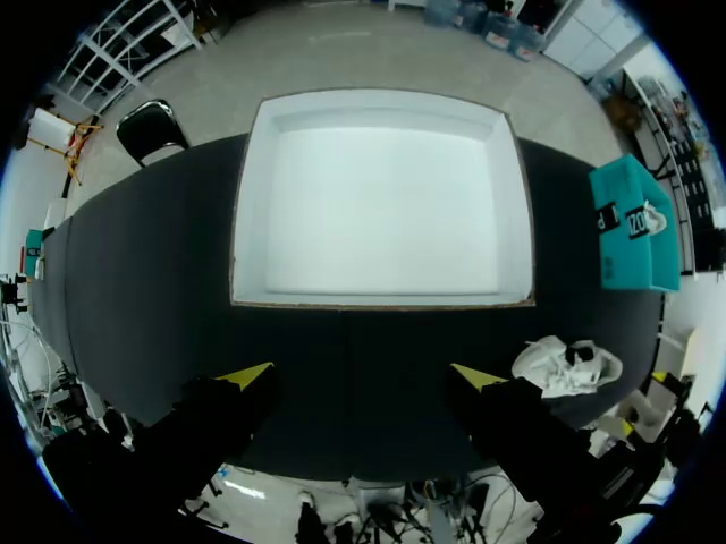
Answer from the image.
The range from the camera to the spot at (x=196, y=336) is 35.1cm.
The picture puts the spot at (x=281, y=423) at a depth of 35.0cm.
The picture puts the spot at (x=178, y=356) at a depth of 35.1cm.
The camera sees the spot at (x=256, y=231) at a depth of 30.9cm.
From the lens, the spot at (x=359, y=339) is about 35.0cm away.
From the viewpoint of this photo, the spot at (x=429, y=251) is 34.8cm away.
The spot at (x=546, y=348) appears at a camera distance of 31.0cm.
